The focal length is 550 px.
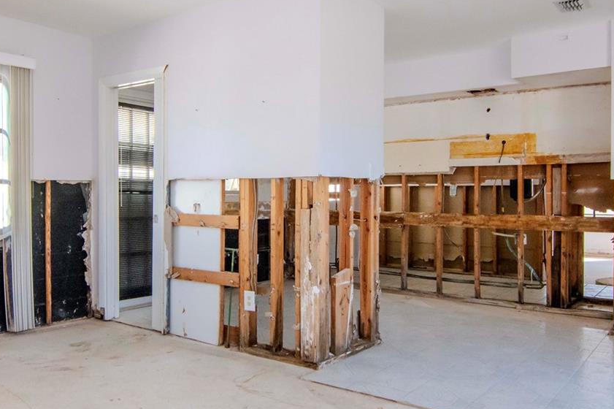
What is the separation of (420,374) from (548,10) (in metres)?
3.37

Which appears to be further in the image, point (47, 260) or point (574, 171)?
point (574, 171)

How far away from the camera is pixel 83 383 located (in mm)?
3474

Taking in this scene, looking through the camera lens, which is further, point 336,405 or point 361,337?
point 361,337

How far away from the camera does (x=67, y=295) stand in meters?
5.18

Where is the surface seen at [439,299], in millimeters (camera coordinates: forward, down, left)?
(6692, 1134, -1552)

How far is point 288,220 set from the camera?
6606mm

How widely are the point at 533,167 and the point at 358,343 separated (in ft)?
11.0

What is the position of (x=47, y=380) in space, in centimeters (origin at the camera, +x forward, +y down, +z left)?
(352, 118, 176)

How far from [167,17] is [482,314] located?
4.30 metres

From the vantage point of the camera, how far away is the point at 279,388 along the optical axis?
11.5 feet

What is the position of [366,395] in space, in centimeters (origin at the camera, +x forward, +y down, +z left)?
(343, 119, -35)

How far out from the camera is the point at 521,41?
5.80 meters

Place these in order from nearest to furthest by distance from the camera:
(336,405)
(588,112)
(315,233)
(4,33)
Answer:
1. (336,405)
2. (315,233)
3. (4,33)
4. (588,112)

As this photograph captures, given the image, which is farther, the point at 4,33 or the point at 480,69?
the point at 480,69

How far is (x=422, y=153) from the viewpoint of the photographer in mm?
7265

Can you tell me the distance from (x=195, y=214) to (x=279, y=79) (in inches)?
55.0

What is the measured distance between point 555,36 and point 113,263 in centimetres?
493

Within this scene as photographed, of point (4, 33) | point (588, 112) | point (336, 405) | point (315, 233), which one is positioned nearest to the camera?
point (336, 405)

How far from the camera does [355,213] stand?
5172 mm

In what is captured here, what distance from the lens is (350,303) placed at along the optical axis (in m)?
4.36

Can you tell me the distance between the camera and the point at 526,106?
21.3 feet

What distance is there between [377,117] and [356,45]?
649mm
